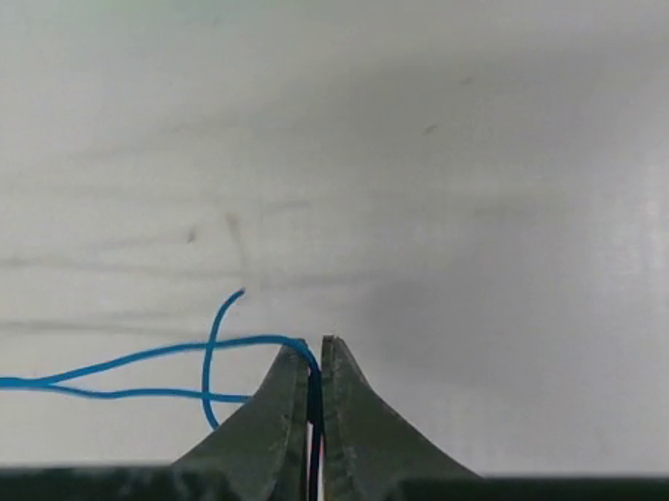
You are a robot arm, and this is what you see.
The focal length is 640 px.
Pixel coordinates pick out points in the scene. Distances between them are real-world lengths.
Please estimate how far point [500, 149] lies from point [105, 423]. 17.2 centimeters.
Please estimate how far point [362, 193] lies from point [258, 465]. 12.9 centimeters.
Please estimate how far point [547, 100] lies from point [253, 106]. 8.9 centimeters.
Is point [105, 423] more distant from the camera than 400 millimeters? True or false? False.
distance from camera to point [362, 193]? 19.7 centimeters.
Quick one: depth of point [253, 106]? 20.5 centimeters.
